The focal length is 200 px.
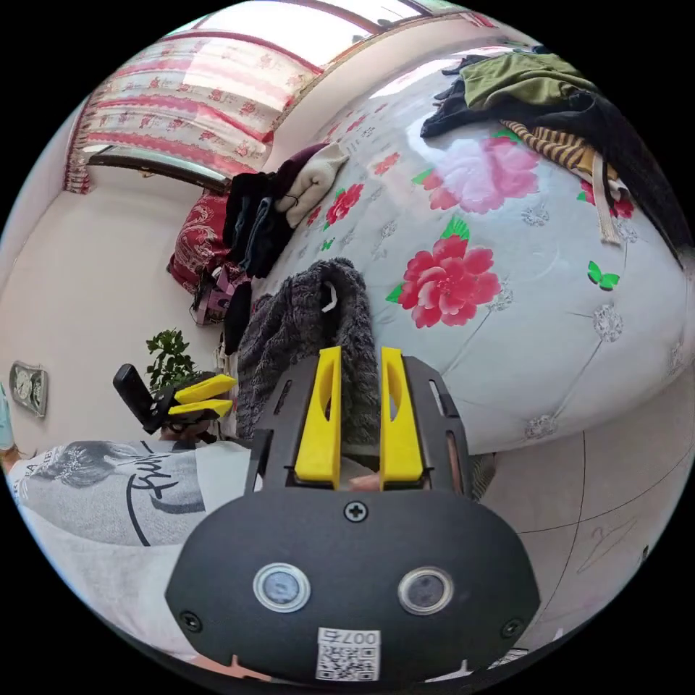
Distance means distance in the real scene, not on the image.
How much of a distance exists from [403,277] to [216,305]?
140.9 cm

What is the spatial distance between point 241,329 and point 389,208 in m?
0.94

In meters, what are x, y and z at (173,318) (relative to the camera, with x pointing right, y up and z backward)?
(-1.392, 0.300, -1.296)

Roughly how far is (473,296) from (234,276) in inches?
56.19

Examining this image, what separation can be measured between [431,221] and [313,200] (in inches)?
23.32

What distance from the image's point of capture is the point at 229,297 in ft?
3.96

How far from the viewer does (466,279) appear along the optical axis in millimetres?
220

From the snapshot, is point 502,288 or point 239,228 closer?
point 502,288

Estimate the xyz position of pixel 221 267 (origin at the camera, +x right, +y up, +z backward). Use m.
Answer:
(-0.817, 0.582, -1.142)

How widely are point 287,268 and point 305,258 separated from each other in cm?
14.5

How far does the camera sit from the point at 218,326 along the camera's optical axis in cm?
151.8

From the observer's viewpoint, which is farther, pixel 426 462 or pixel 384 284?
pixel 384 284

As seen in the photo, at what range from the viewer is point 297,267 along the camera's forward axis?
0.64m

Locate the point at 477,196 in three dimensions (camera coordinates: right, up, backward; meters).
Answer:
(0.198, 0.236, -0.210)

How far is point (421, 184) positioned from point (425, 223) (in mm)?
115

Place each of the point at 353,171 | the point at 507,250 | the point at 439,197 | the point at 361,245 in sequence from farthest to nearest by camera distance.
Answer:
1. the point at 353,171
2. the point at 361,245
3. the point at 439,197
4. the point at 507,250

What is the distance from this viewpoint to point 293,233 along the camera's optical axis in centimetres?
79.3

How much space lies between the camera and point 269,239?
766 millimetres

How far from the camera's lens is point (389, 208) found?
0.35 m

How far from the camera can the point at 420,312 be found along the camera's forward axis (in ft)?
0.86

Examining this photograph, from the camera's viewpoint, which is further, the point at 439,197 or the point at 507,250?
the point at 439,197

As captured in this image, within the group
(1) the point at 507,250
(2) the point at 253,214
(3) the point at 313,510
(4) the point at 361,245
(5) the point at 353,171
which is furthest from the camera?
(2) the point at 253,214

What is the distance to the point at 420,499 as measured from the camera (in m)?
0.05
